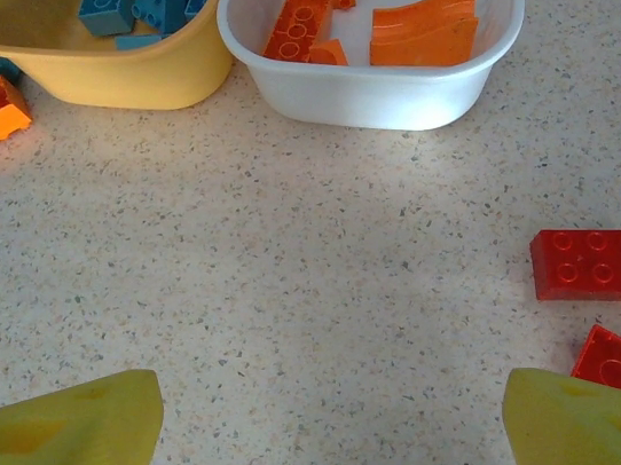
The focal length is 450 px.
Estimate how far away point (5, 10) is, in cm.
29.2
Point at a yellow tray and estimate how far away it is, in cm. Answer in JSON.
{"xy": [23, 4], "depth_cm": 30.5}
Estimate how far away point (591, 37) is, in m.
0.293
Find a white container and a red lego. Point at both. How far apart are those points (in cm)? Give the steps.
White container: pixel (360, 95), depth ~ 23.9 cm
Red lego: pixel (599, 266), depth ~ 21.1 cm
Gap in the image plane ~ 14.3 cm
Depth gap = 23.9 - 21.1 = 2.8 cm
Total distance = sqrt(gap in the image plane**2 + depth gap**2) = sqrt(14.3**2 + 2.8**2) = 14.6 cm
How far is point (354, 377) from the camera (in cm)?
22.5
